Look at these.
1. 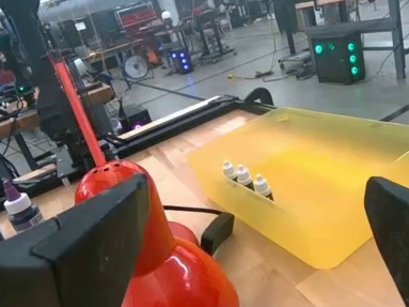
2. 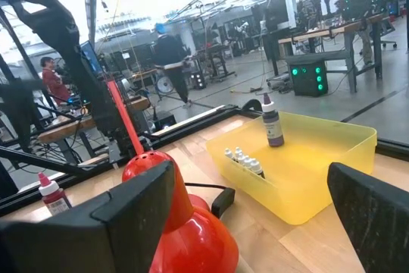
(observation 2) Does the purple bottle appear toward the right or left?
right
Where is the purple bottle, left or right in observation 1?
left
